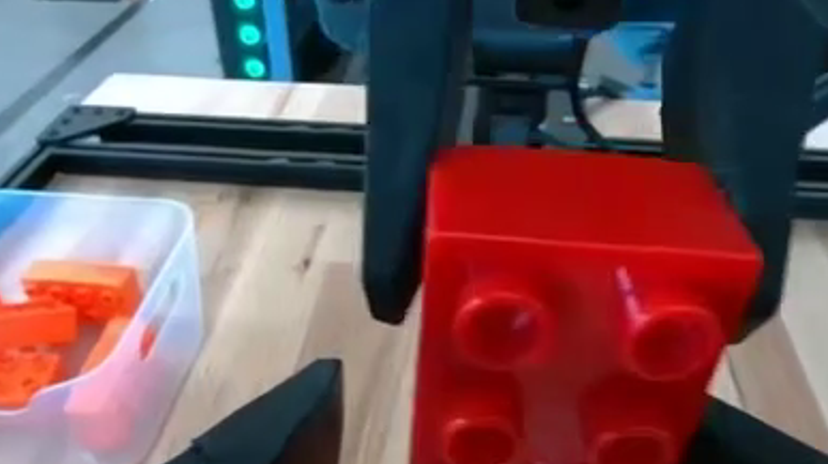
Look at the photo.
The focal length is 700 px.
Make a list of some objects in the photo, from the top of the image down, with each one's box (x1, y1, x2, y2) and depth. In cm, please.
1. orange toy brick: [21, 261, 141, 321], 39.9 cm
2. orange toy brick: [64, 319, 150, 451], 32.3 cm

